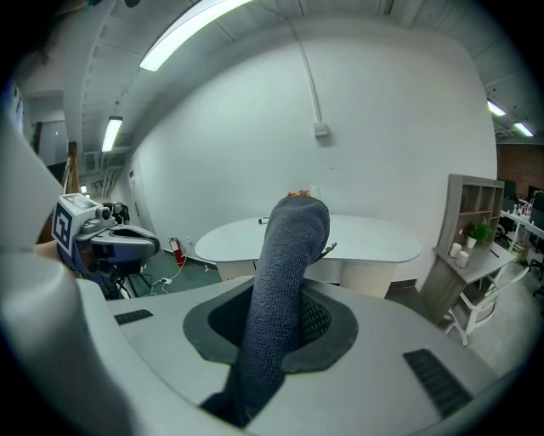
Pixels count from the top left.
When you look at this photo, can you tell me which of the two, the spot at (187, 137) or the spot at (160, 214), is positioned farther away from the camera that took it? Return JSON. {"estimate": "spot at (160, 214)"}
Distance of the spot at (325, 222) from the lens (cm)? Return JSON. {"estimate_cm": 11}
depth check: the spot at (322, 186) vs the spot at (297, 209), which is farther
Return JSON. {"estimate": "spot at (322, 186)"}
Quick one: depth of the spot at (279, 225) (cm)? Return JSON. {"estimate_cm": 10}
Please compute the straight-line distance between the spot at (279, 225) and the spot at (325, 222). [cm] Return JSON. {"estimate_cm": 4}
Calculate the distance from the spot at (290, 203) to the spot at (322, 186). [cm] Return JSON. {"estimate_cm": 83}
